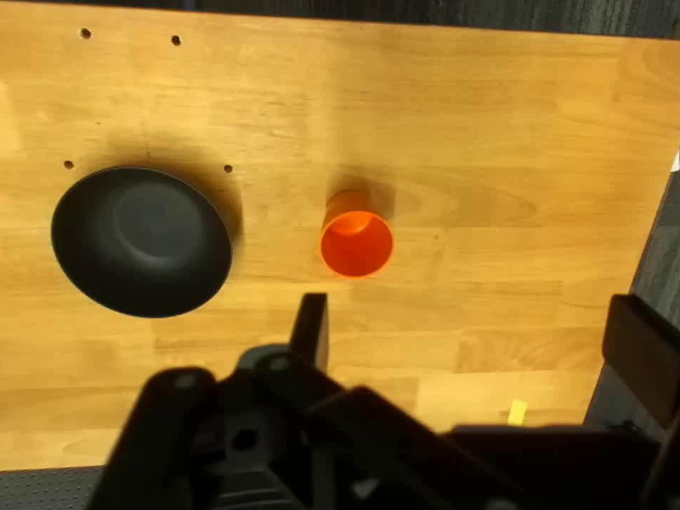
In this photo, of the rectangular tan wooden desk at (520, 142) and pixel (484, 316), the one closer to the camera is the rectangular tan wooden desk at (520, 142).
From where the picture was taken, the round matte black bowl at (141, 242) is about sixty centimetres away.
Pixel (570, 183) is at a depth of sixty centimetres.
The tapered orange plastic cup at (357, 240) has a depth from the camera of sixty centimetres.
Of the pair pixel (239, 54) and pixel (285, 324), the one farther out is pixel (285, 324).
